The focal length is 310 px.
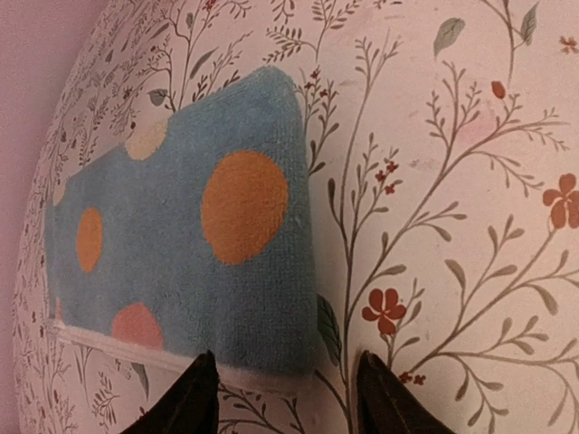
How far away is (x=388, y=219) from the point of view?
10.4 cm

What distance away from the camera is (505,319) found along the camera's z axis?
76 mm

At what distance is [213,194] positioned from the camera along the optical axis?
129 millimetres

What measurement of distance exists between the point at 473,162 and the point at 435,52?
0.051 m

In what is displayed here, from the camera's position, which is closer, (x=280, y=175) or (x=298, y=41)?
(x=280, y=175)

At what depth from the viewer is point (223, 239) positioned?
0.121 metres

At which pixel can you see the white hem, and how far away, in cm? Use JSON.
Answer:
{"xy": [136, 348], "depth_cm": 14.2}

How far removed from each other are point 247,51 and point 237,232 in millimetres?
112

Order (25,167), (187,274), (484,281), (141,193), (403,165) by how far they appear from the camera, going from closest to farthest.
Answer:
(484,281) < (403,165) < (187,274) < (141,193) < (25,167)

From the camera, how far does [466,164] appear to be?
0.094m

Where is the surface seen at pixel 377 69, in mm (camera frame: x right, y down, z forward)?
(39, -62, 119)

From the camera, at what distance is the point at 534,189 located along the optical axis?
0.080 metres

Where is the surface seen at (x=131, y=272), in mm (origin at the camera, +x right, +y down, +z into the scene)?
(-83, 32, 149)

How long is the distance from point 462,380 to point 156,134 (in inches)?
7.16

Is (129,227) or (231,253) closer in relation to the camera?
(231,253)

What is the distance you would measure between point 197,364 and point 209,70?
6.62 inches

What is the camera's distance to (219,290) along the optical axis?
0.386 feet

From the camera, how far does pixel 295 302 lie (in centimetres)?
10.7
